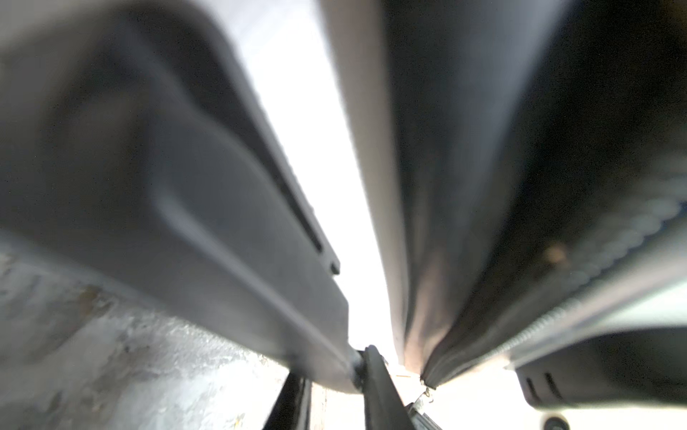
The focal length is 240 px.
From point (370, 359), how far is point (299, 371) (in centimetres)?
2.6

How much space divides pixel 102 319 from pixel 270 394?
0.121 metres

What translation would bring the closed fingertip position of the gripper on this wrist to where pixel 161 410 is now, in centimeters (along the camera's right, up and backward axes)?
(-6.3, -1.4, 0.6)

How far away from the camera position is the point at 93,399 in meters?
0.069

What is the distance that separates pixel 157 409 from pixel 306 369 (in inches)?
2.46

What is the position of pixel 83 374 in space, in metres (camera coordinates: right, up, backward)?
(-0.071, -0.040, -0.067)

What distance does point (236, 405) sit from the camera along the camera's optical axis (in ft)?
0.417

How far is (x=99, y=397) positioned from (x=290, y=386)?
0.183ft

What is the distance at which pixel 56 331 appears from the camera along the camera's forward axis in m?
0.062

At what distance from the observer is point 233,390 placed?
4.94 inches

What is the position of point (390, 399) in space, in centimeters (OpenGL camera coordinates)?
(1.5, -4.6, -6.7)

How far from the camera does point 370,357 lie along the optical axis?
0.277ft

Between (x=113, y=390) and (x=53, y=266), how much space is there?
4.0cm

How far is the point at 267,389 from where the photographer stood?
15.6 centimetres

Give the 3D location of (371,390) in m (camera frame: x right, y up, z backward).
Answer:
(0.010, -0.047, -0.072)

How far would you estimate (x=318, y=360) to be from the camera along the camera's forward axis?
0.226 feet

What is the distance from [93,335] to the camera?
0.070 meters

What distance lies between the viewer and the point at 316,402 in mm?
237

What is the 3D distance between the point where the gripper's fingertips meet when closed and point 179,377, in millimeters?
62

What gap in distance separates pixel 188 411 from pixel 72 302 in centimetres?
6.3
